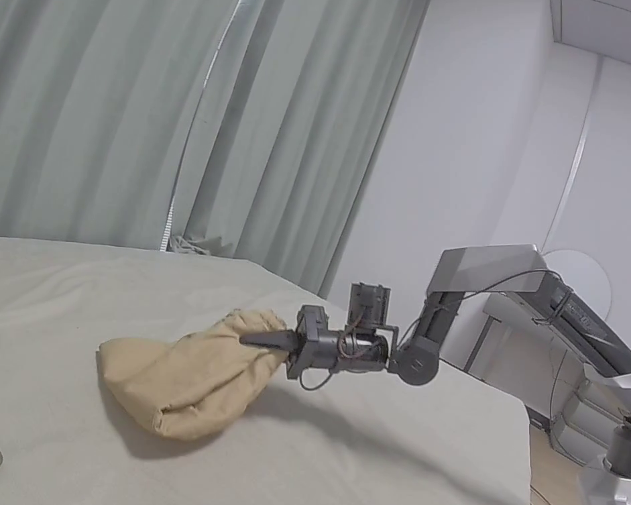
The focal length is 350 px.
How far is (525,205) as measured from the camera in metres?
2.559

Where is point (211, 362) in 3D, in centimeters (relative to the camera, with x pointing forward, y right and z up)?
(39.0, -12.5, -12.8)

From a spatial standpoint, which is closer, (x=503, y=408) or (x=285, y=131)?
(x=503, y=408)

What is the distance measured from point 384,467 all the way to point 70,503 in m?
0.408

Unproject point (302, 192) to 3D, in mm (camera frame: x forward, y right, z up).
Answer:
(2004, -69, 341)

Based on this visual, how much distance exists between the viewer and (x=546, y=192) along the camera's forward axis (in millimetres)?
2505

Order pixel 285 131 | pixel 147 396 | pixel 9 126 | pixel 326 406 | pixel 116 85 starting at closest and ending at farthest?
pixel 147 396
pixel 326 406
pixel 9 126
pixel 116 85
pixel 285 131

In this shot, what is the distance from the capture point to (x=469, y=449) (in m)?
0.580

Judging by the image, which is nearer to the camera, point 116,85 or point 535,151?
point 116,85

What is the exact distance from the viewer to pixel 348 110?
2.074 m

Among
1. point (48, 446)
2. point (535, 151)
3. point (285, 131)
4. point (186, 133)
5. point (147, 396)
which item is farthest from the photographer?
point (535, 151)

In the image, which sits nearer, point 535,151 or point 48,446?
point 48,446

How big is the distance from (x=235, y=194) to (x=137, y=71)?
69.9 centimetres

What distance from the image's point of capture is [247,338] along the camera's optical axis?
0.433 m

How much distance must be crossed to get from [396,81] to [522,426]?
2224 mm

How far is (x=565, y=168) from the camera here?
2.462 meters

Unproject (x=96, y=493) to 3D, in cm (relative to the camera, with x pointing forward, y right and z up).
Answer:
(22.1, -19.6, -20.5)

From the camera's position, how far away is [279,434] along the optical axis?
42.9 cm

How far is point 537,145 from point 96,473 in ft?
10.610

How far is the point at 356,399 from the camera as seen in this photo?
24.46 inches

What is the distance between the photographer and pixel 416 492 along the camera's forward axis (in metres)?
0.397

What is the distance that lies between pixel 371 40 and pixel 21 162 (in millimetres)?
1914

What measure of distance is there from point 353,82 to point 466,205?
39.52 inches
